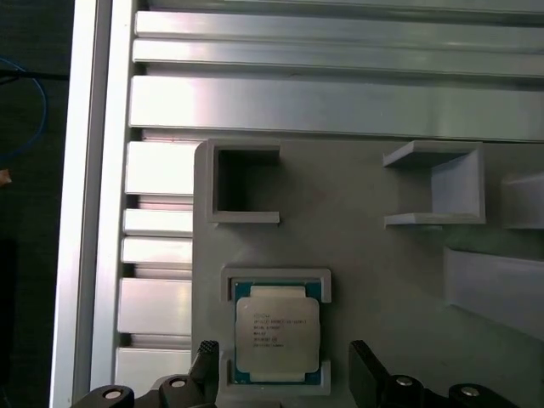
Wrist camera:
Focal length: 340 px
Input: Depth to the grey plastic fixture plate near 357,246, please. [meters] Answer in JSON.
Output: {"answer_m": 0.188}
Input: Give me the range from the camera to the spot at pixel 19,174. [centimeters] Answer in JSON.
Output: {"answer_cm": 104.6}
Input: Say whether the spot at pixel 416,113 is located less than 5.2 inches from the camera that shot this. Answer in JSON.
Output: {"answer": false}
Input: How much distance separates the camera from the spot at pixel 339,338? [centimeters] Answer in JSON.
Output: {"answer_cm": 18.6}
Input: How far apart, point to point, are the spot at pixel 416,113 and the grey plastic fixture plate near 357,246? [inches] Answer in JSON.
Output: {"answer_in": 3.4}
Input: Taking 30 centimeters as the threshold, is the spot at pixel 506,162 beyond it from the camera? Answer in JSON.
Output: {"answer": false}
